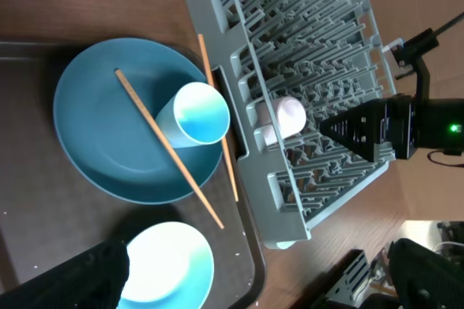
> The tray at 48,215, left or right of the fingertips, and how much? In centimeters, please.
left 22 cm
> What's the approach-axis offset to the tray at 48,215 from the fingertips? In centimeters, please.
16 cm
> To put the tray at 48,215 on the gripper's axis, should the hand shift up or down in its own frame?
down
